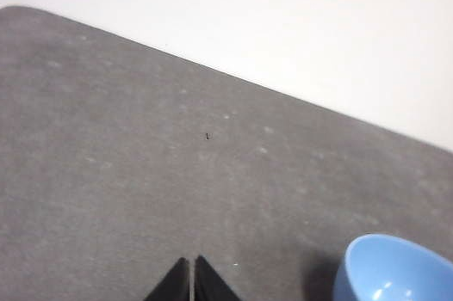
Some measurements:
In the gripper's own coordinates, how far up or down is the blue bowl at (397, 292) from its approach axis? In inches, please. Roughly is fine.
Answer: down by 5
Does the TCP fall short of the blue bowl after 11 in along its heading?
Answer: no
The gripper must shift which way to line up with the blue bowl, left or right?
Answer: right
